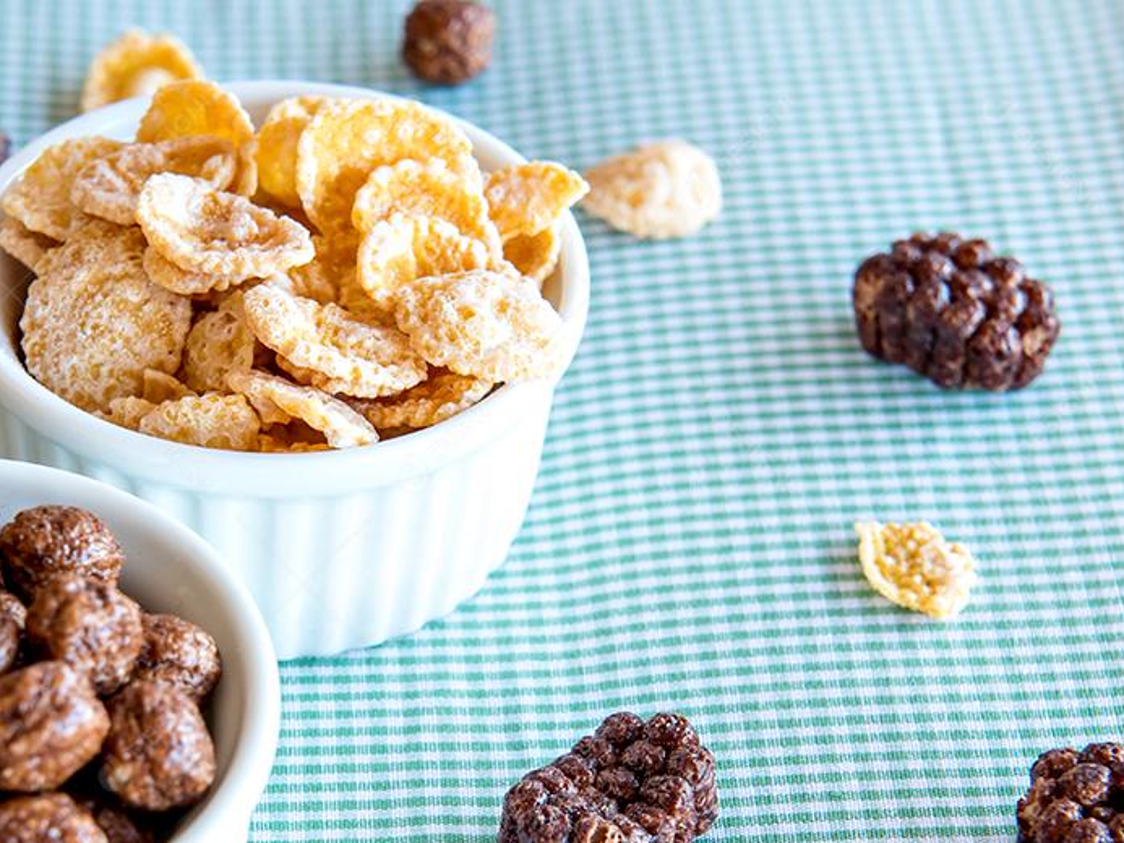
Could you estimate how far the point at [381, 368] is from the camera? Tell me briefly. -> About 0.359 m from the camera.
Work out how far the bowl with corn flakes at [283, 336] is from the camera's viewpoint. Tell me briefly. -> Roughly 0.355 m from the viewpoint.
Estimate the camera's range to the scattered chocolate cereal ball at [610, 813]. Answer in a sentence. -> I'd estimate 0.355 m.
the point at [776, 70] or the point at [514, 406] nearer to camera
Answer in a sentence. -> That would be the point at [514, 406].
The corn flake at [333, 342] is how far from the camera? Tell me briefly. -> Roughly 0.361 m from the viewpoint.
